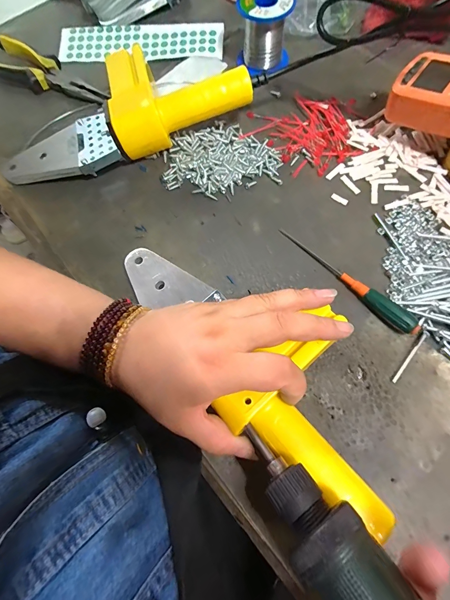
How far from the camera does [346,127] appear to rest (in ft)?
1.123

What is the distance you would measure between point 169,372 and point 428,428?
209mm

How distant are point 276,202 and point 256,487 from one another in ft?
0.867

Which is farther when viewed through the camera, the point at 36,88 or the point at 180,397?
the point at 36,88

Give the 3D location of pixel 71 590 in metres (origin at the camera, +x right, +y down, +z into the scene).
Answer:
(-0.070, 0.132, 0.136)

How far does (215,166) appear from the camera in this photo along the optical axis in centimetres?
32.4

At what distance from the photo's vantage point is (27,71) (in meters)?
0.364

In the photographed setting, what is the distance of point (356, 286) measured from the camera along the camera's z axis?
271 mm

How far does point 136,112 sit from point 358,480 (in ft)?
1.187

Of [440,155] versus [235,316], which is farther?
[440,155]

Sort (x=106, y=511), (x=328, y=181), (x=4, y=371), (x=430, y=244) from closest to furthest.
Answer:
(x=106, y=511) < (x=4, y=371) < (x=430, y=244) < (x=328, y=181)

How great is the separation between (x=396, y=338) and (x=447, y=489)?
0.116 m

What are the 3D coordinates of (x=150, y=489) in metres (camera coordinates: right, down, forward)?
(-0.050, 0.126, 0.199)

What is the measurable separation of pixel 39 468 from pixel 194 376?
97 mm

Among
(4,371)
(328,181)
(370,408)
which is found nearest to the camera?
(4,371)

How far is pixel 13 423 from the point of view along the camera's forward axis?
176mm

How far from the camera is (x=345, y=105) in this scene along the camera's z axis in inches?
14.13

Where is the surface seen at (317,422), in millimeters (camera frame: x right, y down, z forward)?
(74, 98, 239)

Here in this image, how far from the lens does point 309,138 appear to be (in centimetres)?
33.8

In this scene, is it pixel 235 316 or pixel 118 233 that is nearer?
pixel 235 316

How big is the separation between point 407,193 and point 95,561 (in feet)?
1.259

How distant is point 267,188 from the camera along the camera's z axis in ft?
1.061

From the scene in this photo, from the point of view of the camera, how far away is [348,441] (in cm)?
23.5
